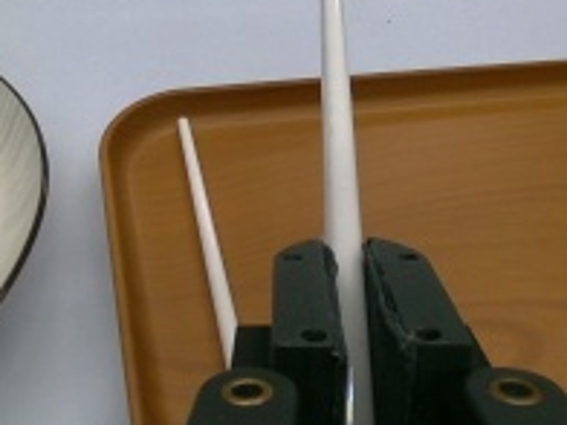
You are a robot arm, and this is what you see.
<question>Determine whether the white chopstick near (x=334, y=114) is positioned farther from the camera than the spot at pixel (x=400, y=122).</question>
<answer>No.</answer>
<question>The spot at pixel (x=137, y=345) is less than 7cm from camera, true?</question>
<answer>No.</answer>
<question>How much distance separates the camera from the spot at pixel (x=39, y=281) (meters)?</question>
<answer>0.19m.</answer>
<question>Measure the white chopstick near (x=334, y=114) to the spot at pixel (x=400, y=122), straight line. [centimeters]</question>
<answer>12cm.</answer>
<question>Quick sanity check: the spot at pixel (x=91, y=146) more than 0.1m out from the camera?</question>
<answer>Yes.</answer>
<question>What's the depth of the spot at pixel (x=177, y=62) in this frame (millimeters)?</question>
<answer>277mm.</answer>
